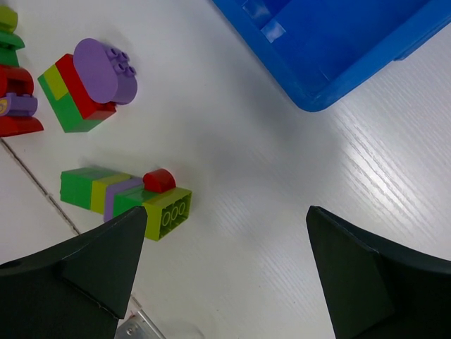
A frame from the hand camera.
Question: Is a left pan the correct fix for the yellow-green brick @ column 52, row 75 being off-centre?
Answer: Yes

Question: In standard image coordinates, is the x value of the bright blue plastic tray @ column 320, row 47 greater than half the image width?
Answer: Yes

